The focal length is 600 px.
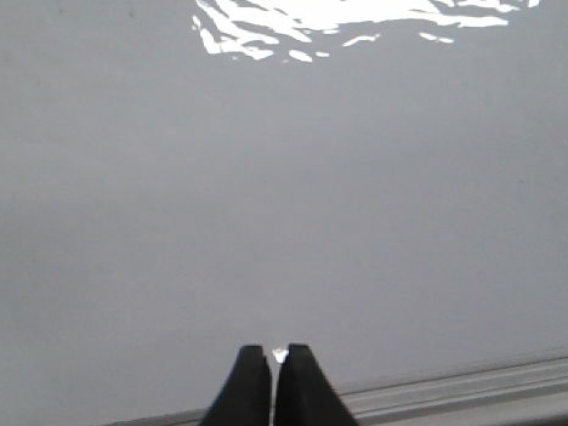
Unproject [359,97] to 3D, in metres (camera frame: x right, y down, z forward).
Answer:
(0.022, -0.033, 0.174)

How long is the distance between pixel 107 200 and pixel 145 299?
2.9 centimetres

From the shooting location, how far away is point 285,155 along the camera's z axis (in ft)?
0.56

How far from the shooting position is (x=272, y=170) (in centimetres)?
16.9

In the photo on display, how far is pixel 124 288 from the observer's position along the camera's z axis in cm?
16.1

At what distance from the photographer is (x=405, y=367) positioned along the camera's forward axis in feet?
0.54

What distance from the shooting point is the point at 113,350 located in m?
0.16

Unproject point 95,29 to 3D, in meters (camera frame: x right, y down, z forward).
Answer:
(-0.053, -0.051, 0.168)

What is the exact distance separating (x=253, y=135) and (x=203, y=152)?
0.01m

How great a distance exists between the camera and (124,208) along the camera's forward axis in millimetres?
164

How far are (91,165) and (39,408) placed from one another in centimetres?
6.5

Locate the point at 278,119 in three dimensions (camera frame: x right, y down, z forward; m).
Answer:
(-0.002, -0.027, 0.171)

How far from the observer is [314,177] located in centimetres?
17.0

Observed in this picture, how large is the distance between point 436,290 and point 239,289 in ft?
0.18

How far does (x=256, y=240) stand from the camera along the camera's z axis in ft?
0.55

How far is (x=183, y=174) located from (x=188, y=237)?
0.02 m

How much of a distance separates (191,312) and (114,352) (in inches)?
0.88

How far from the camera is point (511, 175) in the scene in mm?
176
